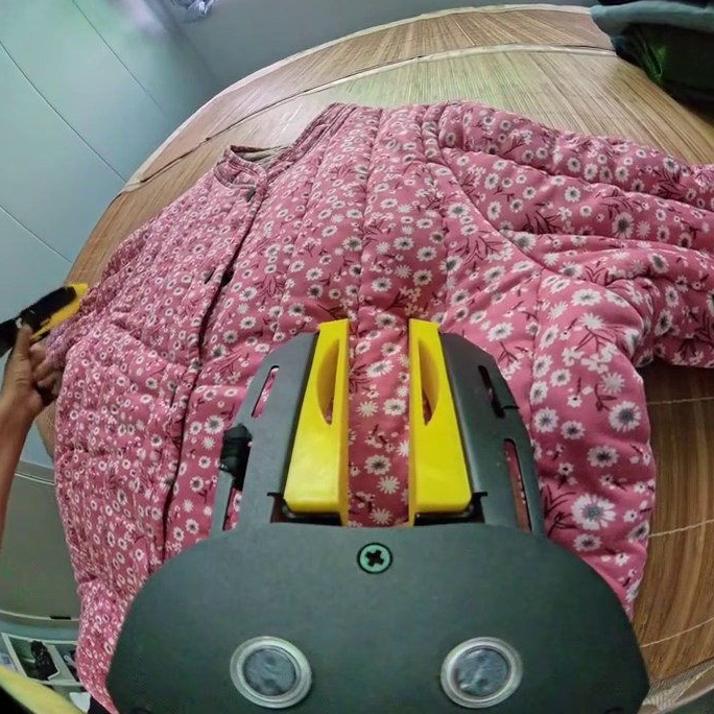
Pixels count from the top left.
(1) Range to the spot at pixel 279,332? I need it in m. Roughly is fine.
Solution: 0.17 m
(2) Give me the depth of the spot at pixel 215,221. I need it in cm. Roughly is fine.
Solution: 27 cm
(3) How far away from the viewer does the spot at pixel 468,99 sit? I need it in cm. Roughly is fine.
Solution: 25 cm
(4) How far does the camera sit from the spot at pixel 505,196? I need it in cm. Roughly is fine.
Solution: 14 cm
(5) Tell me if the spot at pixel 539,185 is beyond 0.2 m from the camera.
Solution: Nope
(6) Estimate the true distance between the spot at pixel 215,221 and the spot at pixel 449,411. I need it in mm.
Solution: 299 mm
